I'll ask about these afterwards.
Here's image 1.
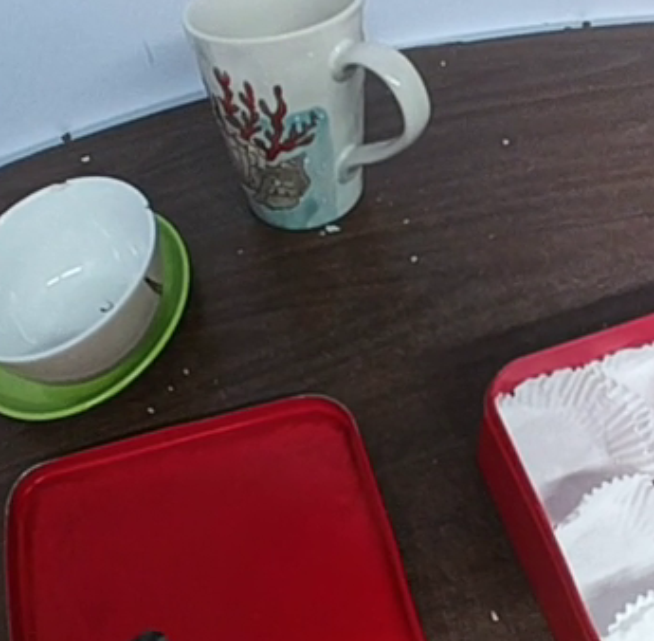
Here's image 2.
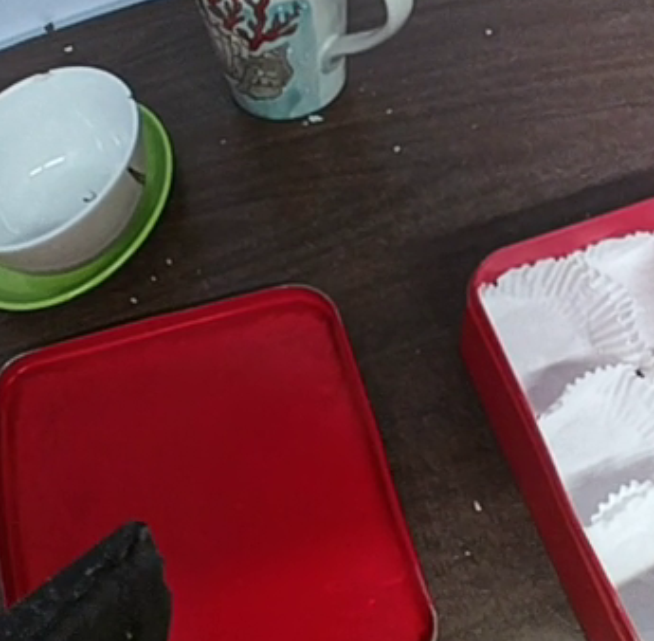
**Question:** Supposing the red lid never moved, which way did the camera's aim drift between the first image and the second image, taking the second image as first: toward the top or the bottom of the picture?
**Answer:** The top

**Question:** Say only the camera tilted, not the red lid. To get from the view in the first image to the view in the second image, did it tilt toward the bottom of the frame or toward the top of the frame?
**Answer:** Toward the bottom of the frame

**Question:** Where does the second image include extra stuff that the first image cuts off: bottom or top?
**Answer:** Bottom

